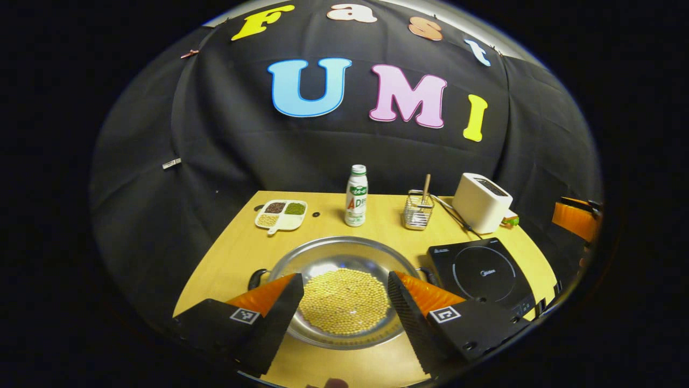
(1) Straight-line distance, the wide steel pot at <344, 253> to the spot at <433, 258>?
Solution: Estimated: 20.9 cm.
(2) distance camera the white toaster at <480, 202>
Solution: I'd estimate 43.6 cm.
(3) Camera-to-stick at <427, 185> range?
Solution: Approximately 52.8 cm.
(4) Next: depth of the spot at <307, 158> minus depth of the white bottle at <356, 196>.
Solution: 23.4 cm more distance.
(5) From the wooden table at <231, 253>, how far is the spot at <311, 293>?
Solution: ~26.4 cm
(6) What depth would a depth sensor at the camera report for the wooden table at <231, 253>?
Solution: Depth: 38.6 cm.
